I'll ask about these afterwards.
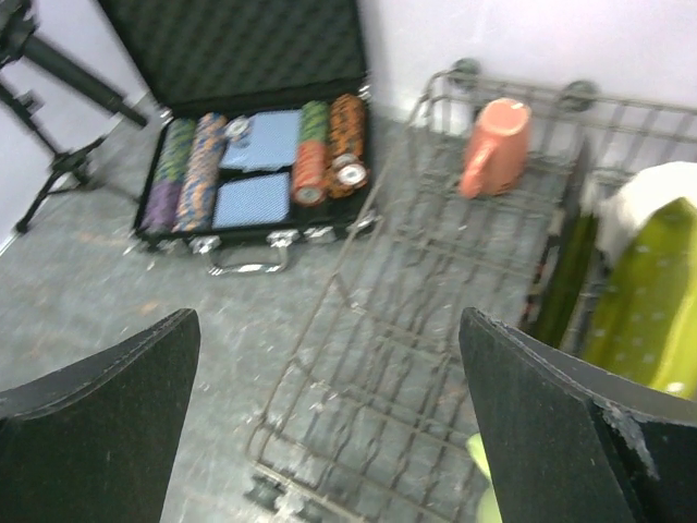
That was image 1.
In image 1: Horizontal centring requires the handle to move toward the left.
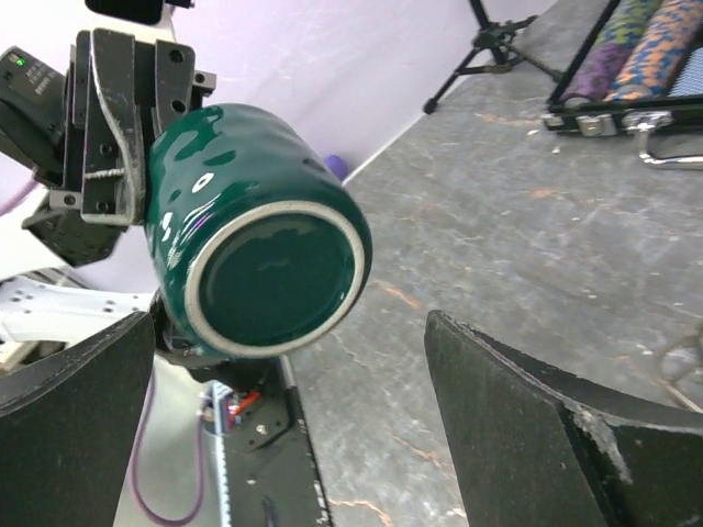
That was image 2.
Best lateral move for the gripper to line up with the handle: right.
